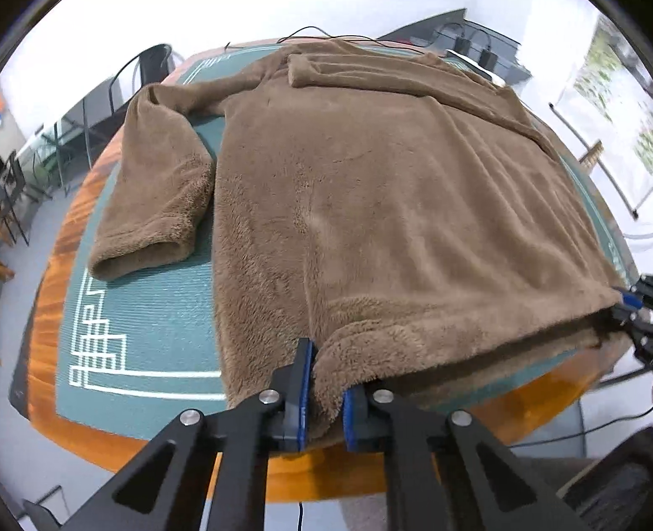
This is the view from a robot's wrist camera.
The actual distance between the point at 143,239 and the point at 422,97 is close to 36.0 centimetres.
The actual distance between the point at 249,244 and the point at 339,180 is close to 8.5 centimetres.
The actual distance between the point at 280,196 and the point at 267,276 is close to 6.7 centimetres.
